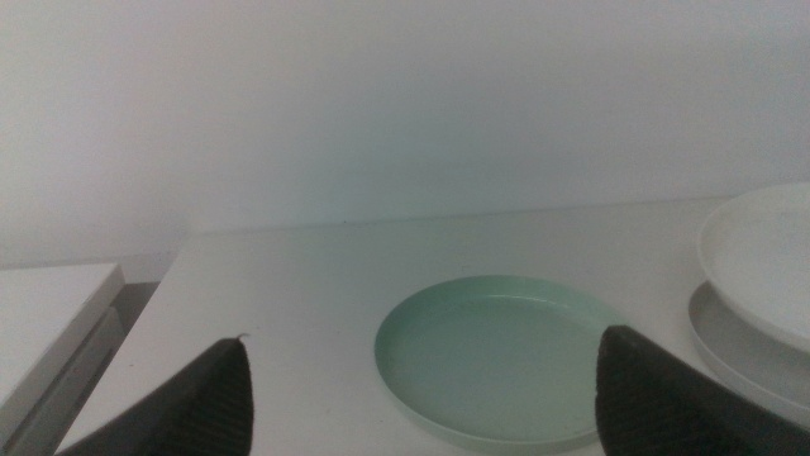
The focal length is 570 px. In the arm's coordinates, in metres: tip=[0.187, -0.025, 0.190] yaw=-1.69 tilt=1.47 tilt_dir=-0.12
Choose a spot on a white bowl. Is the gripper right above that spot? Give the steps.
White bowl: pixel (754, 233)
Going straight down, the gripper lands: below the picture
Gap right in the picture ≈ 0.276 m
Gap up in the picture ≈ 0.319 m
Picture right, in the arm's axes = (cos(yaw), sin(yaw)) = (cos(-1.69), sin(-1.69)) = (-0.119, -0.993)
Picture up, in the arm's axes = (-sin(yaw), cos(yaw)) = (0.993, -0.119)
Move = gap right × picture right + gap up × picture up = 0.276 × (-0.119, -0.993) + 0.319 × (0.993, -0.119) = (0.284, -0.312) m
Goal = tip + move = (0.187, -0.025) + (0.284, -0.312) = (0.471, -0.337) m
Distance to move = √(0.284² + (-0.312)²) = 0.422 m
Lined up (within 0.02 m)? 0.422 ≥ 0.02, so no
